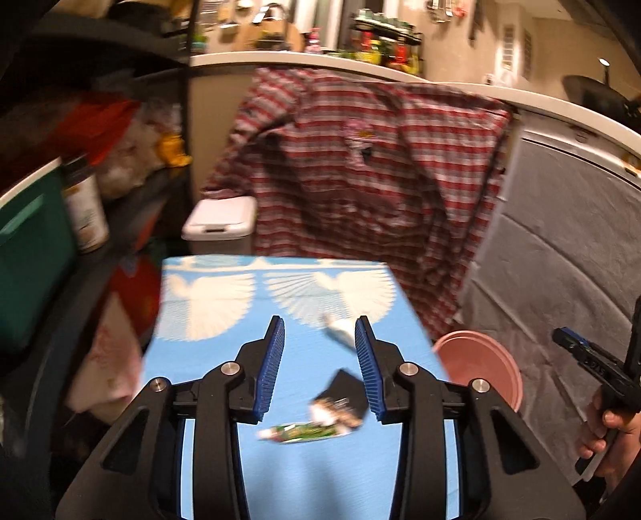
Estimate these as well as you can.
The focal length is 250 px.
Prompt: Depth to pixel [137, 375], please. (in metres)
Response: 0.362 metres.

Prompt: Please give distance of pixel [217, 305] from pixel [222, 310]. (in metres)
Response: 0.015 metres.

Prompt: Give me the depth of pixel [436, 91]. (in metres)
Response: 0.463 metres.

